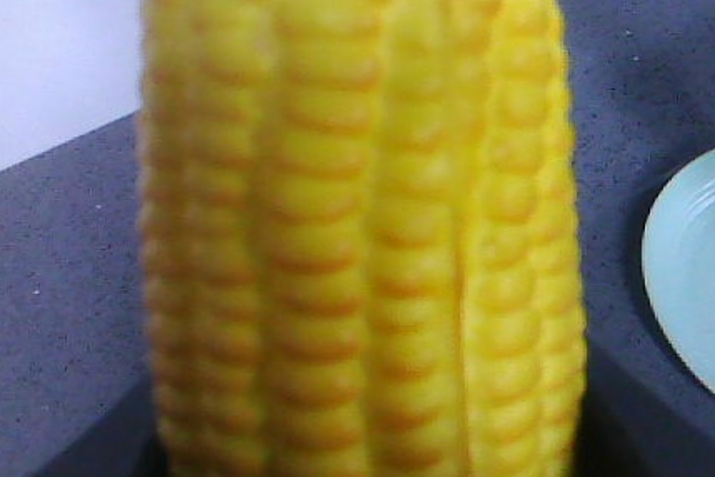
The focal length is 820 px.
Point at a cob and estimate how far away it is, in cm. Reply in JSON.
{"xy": [360, 219], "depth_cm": 7.6}
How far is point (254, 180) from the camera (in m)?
0.076
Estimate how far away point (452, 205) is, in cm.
7.8
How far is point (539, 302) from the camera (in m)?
0.085
